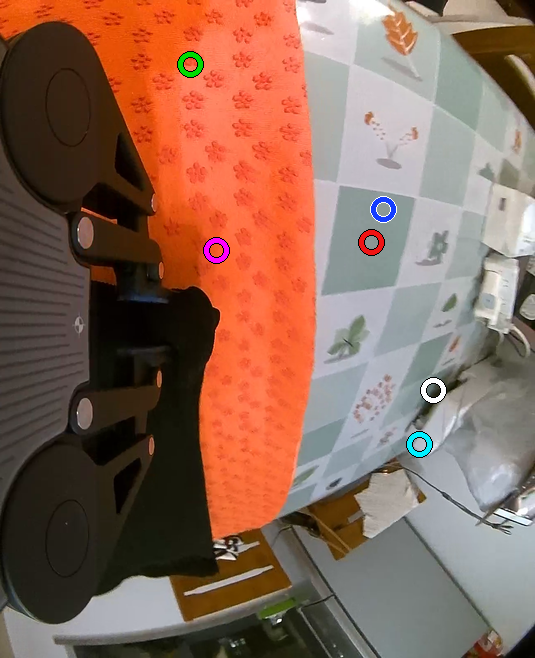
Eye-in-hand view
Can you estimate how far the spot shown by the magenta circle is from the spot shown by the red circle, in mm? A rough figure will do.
143 mm

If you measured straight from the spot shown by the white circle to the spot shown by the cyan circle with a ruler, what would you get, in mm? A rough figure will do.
118 mm

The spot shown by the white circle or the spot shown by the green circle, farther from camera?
The spot shown by the white circle

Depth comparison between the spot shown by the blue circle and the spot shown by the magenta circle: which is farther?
The spot shown by the blue circle

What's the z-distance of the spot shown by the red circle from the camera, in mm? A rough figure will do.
252 mm

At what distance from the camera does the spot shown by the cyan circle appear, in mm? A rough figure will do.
536 mm

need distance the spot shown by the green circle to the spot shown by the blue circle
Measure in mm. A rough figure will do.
193 mm

